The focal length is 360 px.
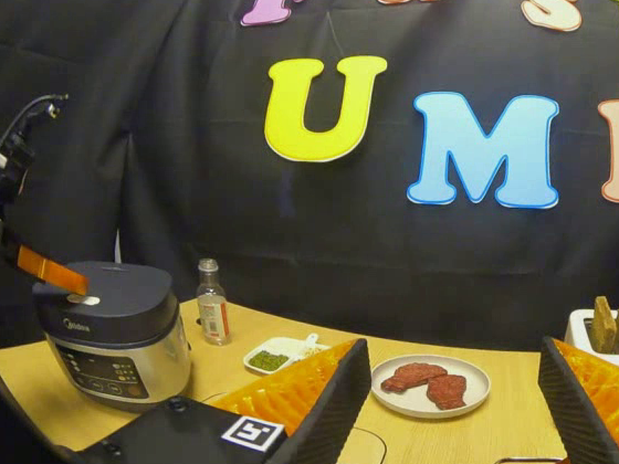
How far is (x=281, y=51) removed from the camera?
82.9 cm

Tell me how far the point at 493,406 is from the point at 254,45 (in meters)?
1.063

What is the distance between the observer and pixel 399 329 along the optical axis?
0.787 m

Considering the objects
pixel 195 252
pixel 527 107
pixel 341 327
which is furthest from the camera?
pixel 195 252

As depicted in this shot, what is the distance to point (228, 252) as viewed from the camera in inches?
36.83

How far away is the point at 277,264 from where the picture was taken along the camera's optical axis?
0.885 metres

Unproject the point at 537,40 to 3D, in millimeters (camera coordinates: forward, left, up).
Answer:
(603, -505, 536)

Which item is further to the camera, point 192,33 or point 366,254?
point 192,33

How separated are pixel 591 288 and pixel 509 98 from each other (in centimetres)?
54.7

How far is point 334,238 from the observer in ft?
2.697

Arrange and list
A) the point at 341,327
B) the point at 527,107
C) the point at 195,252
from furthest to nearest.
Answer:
1. the point at 195,252
2. the point at 341,327
3. the point at 527,107

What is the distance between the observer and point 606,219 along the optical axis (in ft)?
1.875

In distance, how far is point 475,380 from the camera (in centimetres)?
49.9

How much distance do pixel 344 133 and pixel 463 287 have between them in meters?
0.479

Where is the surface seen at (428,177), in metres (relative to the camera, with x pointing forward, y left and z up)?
(0.725, -0.255, 0.135)

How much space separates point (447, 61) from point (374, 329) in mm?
745

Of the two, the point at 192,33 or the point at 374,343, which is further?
the point at 192,33

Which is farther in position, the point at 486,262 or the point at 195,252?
the point at 195,252

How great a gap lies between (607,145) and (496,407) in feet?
2.233

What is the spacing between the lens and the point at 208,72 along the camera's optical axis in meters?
0.908

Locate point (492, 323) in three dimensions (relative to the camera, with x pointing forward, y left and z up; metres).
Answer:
(0.697, -0.390, -0.246)

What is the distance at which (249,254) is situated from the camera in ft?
2.991

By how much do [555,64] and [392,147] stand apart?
1.522ft
